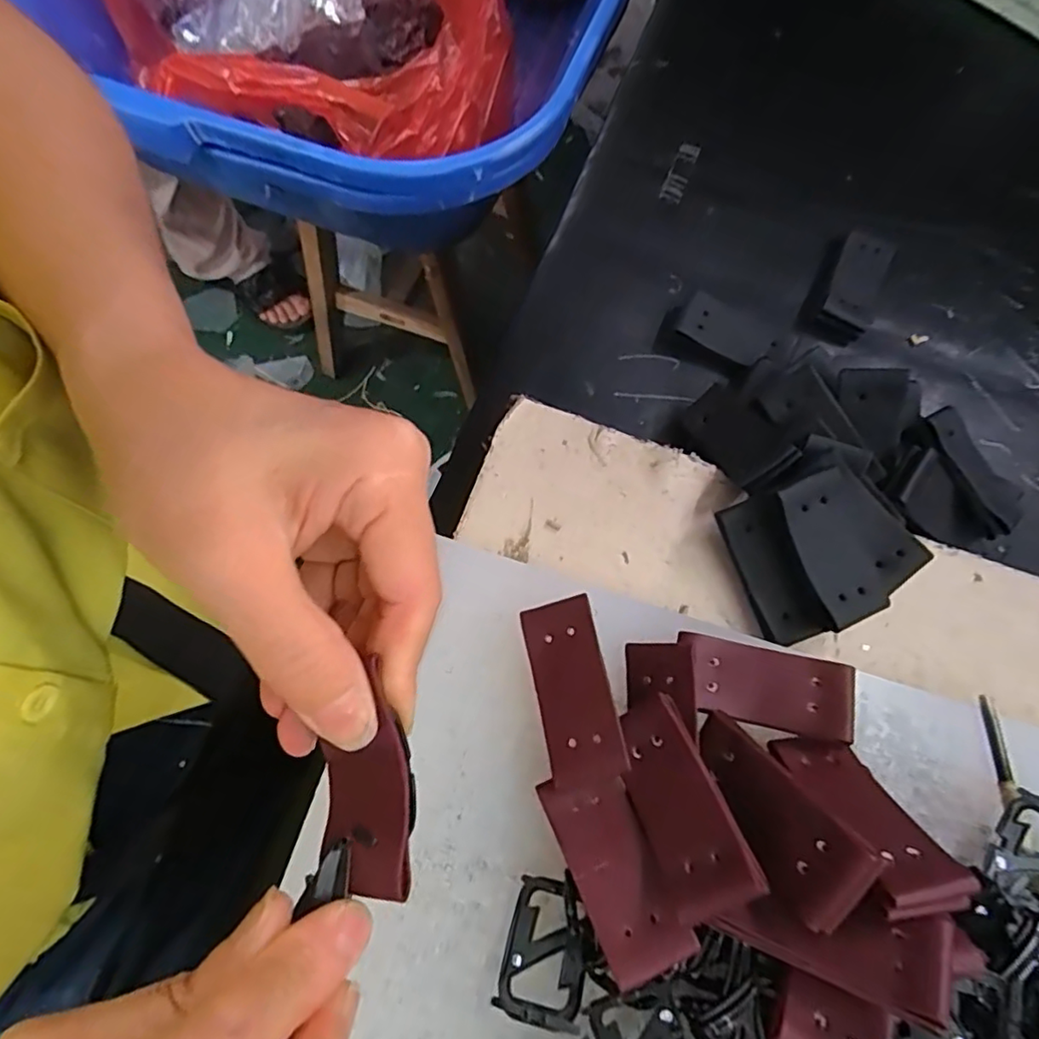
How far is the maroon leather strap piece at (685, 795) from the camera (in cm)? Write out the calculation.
Endpoints: (630, 707), (732, 910)
True size ≈ 7.4 cm
Size in pixels = √((732 - 630)² + (910 - 707)²) = 227 px
Focal length ≈ 600 px
Depth = focal length × true size / size in pixels = 600 × 7.4 / 227 = 19.6 cm
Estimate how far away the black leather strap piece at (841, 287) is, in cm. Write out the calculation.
Endpoints: (872, 234), (825, 341)
True size ≈ 6.4 cm
Size in pixels = √((872 - 825)² + (341 - 234)²) = 117 px
Depth = focal length × true size / size in pixels = 600 × 6.4 / 117 = 32.8 cm
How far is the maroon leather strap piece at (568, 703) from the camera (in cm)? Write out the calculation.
Endpoints: (552, 602), (593, 786)
True size ≈ 6.7 cm
Size in pixels = √((593 - 552)² + (786 - 602)²) = 189 px
Depth = focal length × true size / size in pixels = 600 × 6.7 / 189 = 21.3 cm
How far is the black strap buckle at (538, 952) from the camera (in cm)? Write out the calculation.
Endpoints: (551, 878), (533, 1026)
True size ≈ 4.9 cm
Size in pixels = √((551 - 533)² + (1026 - 878)²) = 149 px
Depth = focal length × true size / size in pixels = 600 × 4.9 / 149 = 19.7 cm
